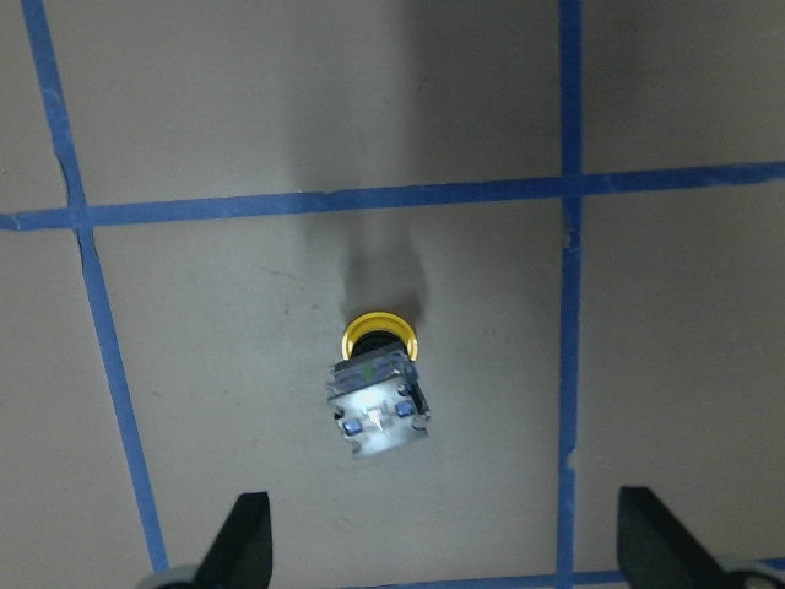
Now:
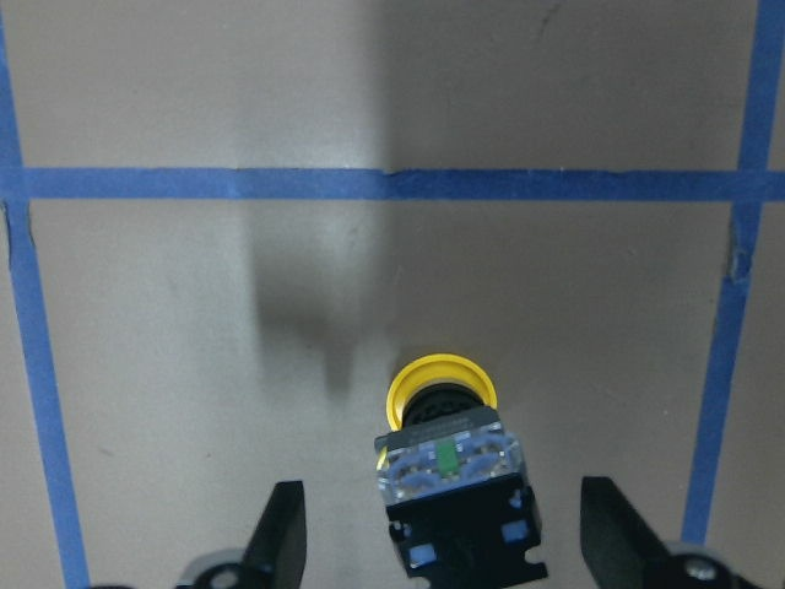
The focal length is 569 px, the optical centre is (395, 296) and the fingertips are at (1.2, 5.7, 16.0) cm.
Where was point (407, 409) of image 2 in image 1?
[353, 349]
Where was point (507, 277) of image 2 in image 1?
[413, 258]
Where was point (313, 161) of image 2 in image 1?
[277, 189]
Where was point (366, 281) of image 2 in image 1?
[319, 267]
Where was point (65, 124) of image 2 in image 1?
[112, 177]
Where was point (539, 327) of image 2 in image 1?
[438, 289]
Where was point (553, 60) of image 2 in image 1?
[428, 113]
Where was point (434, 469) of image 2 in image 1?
[359, 377]
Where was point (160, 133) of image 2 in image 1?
[175, 178]
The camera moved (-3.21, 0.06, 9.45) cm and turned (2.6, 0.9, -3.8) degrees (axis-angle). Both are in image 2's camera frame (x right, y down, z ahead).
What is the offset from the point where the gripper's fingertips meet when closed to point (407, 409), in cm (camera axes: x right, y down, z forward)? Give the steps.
Same point in image 1: (353, 349)
Lens distortion: small
Corrected for the turn = (353, 349) rotated by (-2.6, -0.9, 3.8) degrees = (339, 372)
Disparity in x = 339 − 407 = -68 px
Pixels from centre = 339 − 395 = -56 px
Depth = (focal length × move right − pixels from centre × move ahead) / disparity = (569 × (-3.21) − (-56) × 9.45) / (-68) = (-1826.49 − (-529.2)) / (-68) = -1297.29 / (-68) = 19.1 cm
Right of the camera = (x − centre x) × depth / focal length = (407 − 395) × 19.1 / 569 = 0.4 cm
Down from the camera = (y − centre y) × depth / focal length = (409 − 296) × 19.1 / 569 = 3.8 cm
Offset = (right, down, depth) − fingertips = (0.4, 3.8, 19.1) − (1.2, 5.7, 16.0) = (-0.8, -1.9, 3.1) cm
Between the fingers? no
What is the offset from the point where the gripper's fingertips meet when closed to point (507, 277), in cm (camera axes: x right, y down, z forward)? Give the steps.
Same point in image 1: (413, 258)
Lens distortion: small
Corrected for the turn = (413, 258) rotated by (-2.6, -0.9, 3.8) degrees = (406, 285)
Disparity in x = 406 − 507 = -101 px
Pixels from centre = 406 − 395 = 11 px
Depth = (focal length × move right − pixels from centre × move ahead) / disparity = (569 × (-3.21) − 11 × 9.45) / (-101) = (-1826.49 − 103.95) / (-101) = -1930.44 / (-101) = 19.1 cm
Right of the camera = (x − centre x) × depth / focal length = (507 − 395) × 19.1 / 569 = 3.8 cm
Down from the camera = (y − centre y) × depth / focal length = (277 − 296) × 19.1 / 569 = -0.6 cm
Offset = (right, down, depth) − fingertips = (3.8, -0.6, 19.1) − (1.2, 5.7, 16.0) = (2.6, -6.3, 3.1) cm
Between the fingers? no
